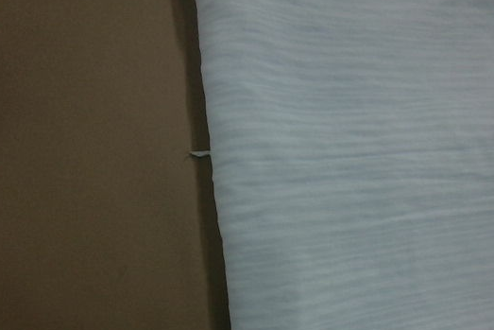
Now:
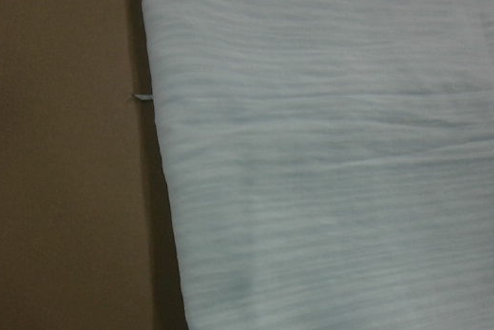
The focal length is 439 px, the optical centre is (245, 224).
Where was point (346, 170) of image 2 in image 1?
[388, 225]
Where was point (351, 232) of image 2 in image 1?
[393, 283]
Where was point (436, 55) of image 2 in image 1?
[472, 110]
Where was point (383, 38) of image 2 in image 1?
[423, 95]
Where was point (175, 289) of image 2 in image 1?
out of view
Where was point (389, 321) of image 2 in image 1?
out of view
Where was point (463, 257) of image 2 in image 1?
out of view
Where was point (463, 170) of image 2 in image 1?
out of view
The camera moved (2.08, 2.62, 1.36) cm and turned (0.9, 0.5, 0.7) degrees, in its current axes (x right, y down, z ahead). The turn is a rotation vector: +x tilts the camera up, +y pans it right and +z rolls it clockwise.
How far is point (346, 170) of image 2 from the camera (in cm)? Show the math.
Match in image 1: (388, 225)
Lens distortion: small
Without the rotation = (388, 225) rotated by (-0.9, -0.5, -0.7) degrees = (384, 230)
Shift in y = 230 - 170 = 60 px
Pixels from centre = 230 - 224 = 6 px
Depth = (focal length * move down - pixels from centre * move ahead) / shift = (439 * 2.62 - 6 * 1.36) / 60 = (1150.18 - 8.16) / 60 = 1142.02 / 60 = 19.0 cm
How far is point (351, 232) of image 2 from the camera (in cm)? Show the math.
Match in image 1: (393, 283)
Lens distortion: small
Without the rotation = (393, 283) rotated by (-0.9, -0.5, -0.7) degrees = (390, 288)
Shift in y = 288 - 232 = 56 px
Pixels from centre = 288 - 224 = 64 px
Depth = (focal length * move down - pixels from centre * move ahead) / shift = (439 * 2.62 - 64 * 1.36) / 56 = (1150.18 - 87.04) / 56 = 1063.14 / 56 = 19.0 cm
